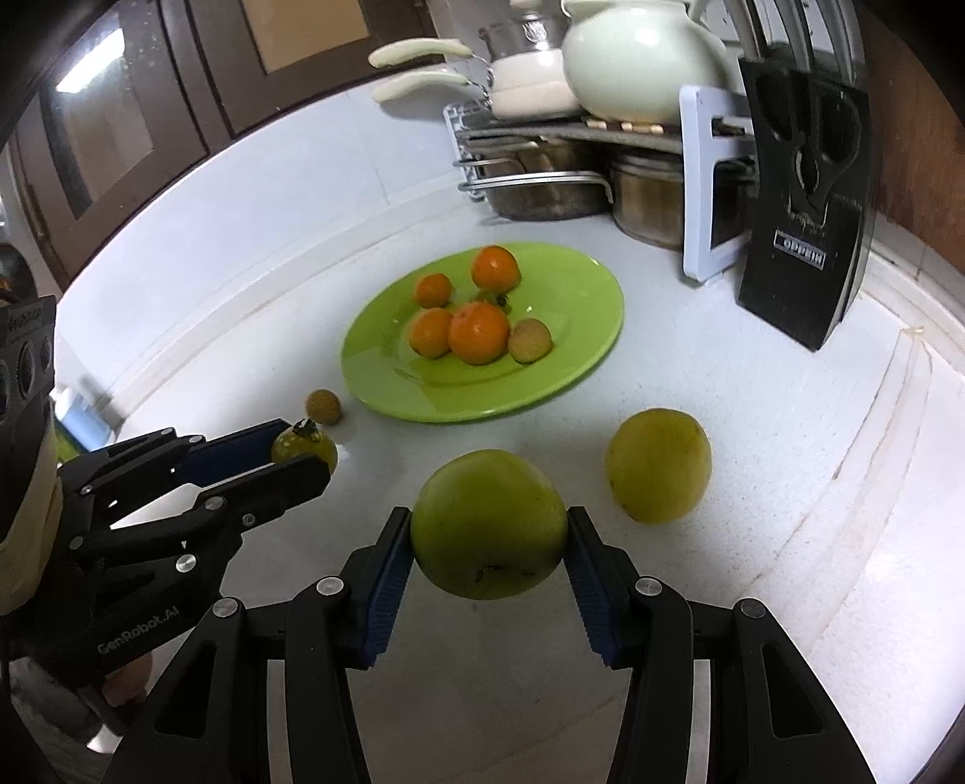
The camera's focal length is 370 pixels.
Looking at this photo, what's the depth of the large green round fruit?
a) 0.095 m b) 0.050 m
a
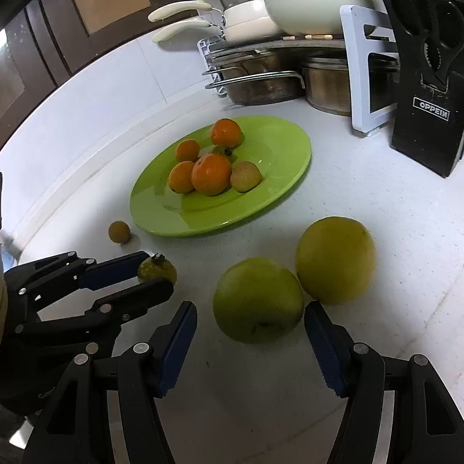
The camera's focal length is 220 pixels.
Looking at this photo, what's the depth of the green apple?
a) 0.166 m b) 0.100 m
b
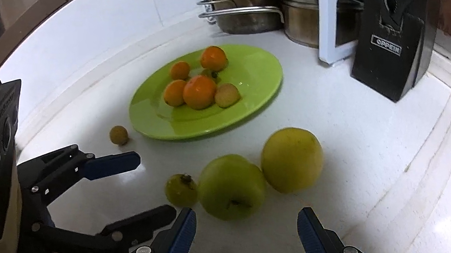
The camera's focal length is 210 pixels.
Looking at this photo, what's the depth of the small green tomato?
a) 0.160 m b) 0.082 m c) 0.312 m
a
